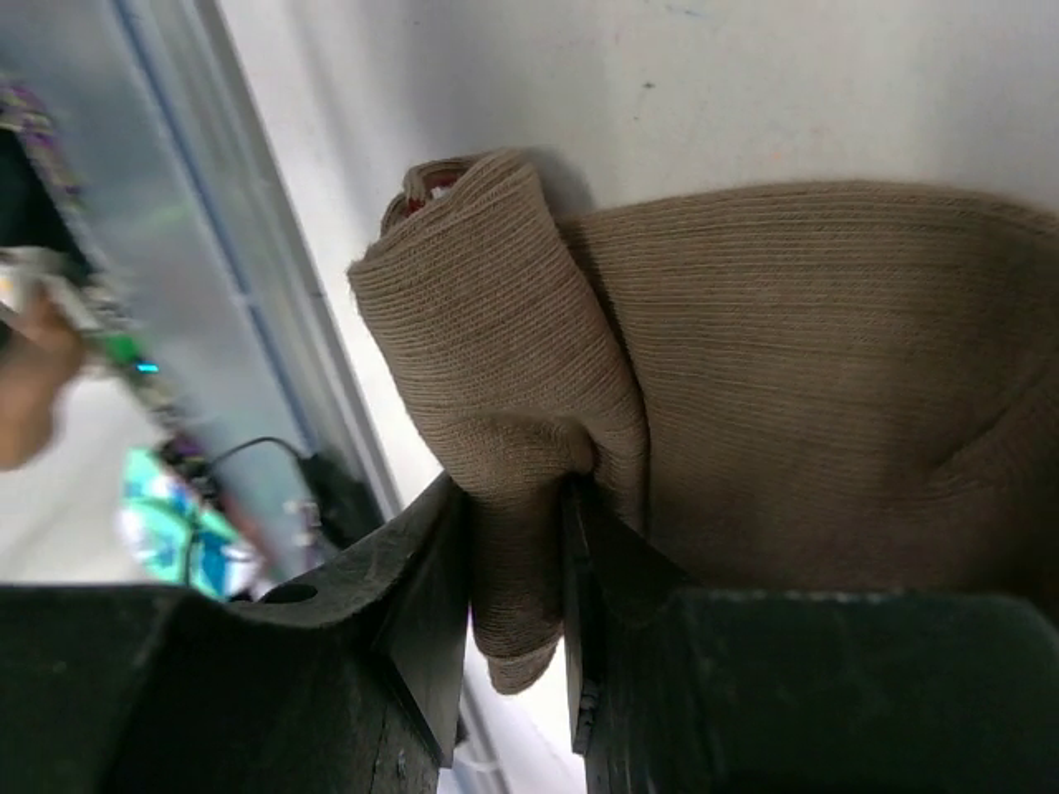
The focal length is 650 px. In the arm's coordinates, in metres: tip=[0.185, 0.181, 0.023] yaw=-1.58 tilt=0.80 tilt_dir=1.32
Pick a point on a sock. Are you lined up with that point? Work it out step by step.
Sock: at (497, 331)
Spot straight below the gripper: (564, 442)
Gap right in the picture ~ 0.010 m (measured parallel to the ground, though from here the point appears left of the landing spot)
Gap up in the picture ~ 0.050 m
Picture right, in the arm's axes = (cos(yaw), sin(yaw)) = (cos(-1.58), sin(-1.58)) = (-0.009, -1.000)
Picture up, in the arm's axes = (-sin(yaw), cos(yaw)) = (1.000, -0.009)
Move = gap right * picture right + gap up * picture up = 0.010 * (-0.009, -1.000) + 0.050 * (1.000, -0.009) = (0.050, -0.010) m
Goal = tip + move = (0.185, 0.181) + (0.050, -0.010) = (0.235, 0.171) m
Distance to move = sqrt(0.050**2 + (-0.010)**2) = 0.051 m
Lined up (within 0.02 m)? 0.051 >= 0.02, so no
